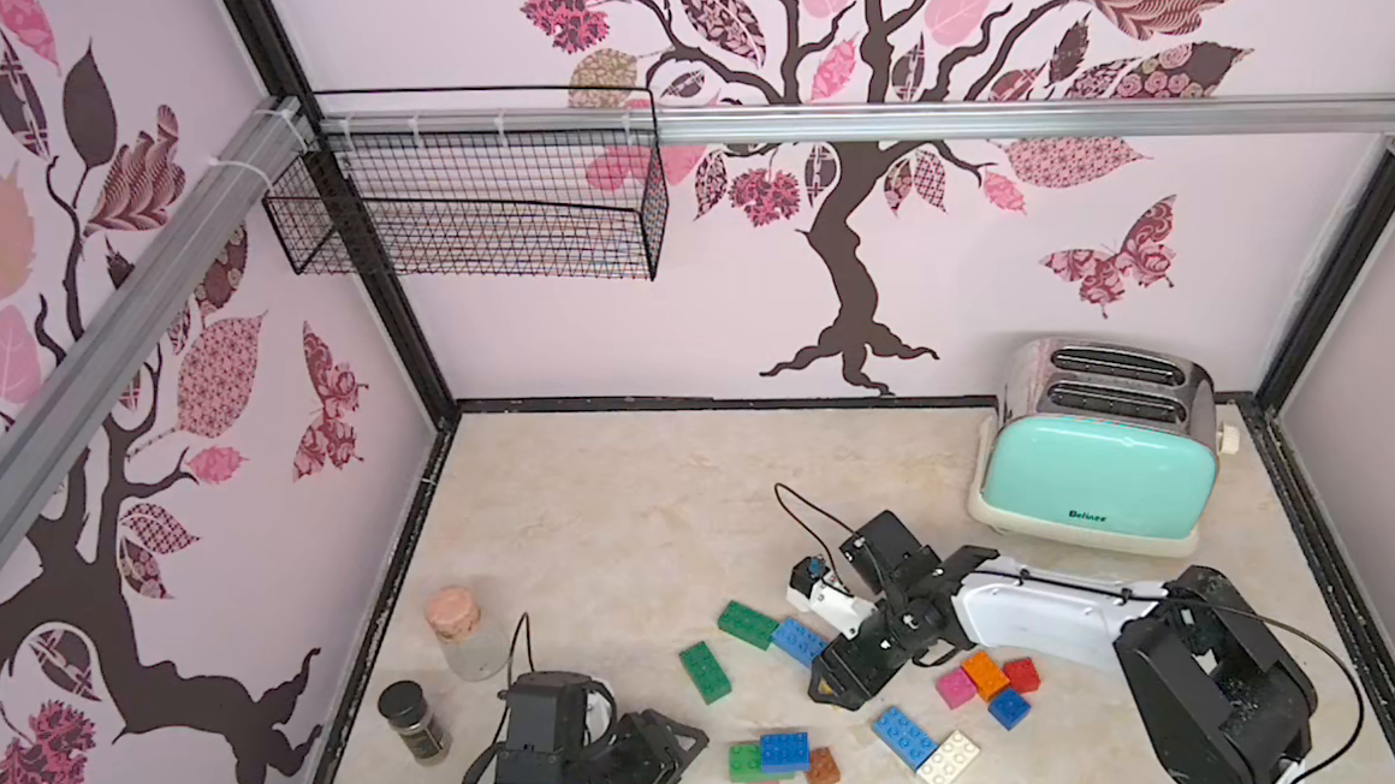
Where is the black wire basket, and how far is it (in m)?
(567, 211), 0.832 m
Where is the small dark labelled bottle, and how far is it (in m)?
(403, 702), 0.838 m
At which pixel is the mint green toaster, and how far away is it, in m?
(1109, 446), 0.957 m
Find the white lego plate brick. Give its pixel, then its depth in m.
(947, 761), 0.886 m
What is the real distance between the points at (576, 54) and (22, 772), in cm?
77.2
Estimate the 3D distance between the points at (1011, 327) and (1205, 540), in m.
0.382
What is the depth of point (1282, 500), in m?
1.140
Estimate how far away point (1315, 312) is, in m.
1.139
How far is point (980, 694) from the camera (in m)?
0.943
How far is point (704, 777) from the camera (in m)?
0.888
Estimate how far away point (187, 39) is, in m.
0.811
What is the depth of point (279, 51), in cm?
85.9
